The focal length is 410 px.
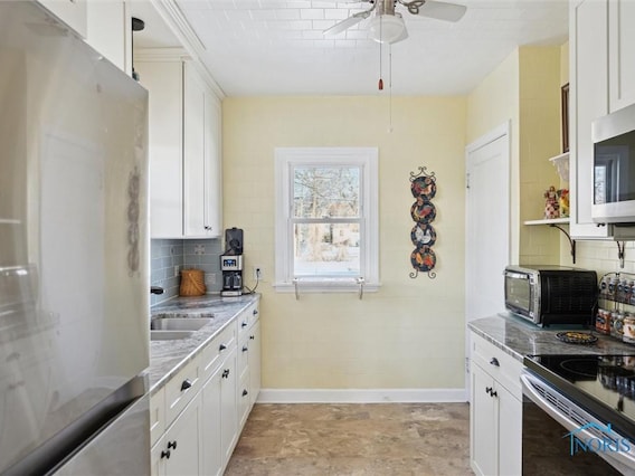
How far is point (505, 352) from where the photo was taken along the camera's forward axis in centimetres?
187

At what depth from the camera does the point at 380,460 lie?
264 cm

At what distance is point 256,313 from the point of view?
3417 millimetres

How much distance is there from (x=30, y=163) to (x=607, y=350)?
209 cm

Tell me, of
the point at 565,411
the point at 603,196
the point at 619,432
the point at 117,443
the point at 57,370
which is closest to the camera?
the point at 57,370

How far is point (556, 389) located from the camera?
1417 millimetres

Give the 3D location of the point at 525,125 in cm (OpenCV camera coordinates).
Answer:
(132, -71, 258)

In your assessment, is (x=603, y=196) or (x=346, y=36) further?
(x=346, y=36)

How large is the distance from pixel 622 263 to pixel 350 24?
5.88 feet

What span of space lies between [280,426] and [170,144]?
217 centimetres

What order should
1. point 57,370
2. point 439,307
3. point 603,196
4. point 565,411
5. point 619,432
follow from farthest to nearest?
point 439,307 > point 603,196 > point 565,411 > point 619,432 > point 57,370

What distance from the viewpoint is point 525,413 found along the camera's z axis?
1631 millimetres

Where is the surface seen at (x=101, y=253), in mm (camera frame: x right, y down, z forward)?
(-435, 30, 847)

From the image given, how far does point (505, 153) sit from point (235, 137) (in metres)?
2.17

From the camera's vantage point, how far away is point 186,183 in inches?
107

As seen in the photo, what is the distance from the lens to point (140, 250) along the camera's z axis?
1038 millimetres

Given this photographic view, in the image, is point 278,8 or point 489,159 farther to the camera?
point 489,159

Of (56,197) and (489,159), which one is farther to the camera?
(489,159)

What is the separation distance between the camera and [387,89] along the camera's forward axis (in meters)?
3.37

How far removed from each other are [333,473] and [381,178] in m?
2.25

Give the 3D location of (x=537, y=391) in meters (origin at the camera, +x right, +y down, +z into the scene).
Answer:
(0.82, 0.57, 1.52)

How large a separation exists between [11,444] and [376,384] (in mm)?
3244

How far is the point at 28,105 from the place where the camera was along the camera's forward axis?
25.3 inches
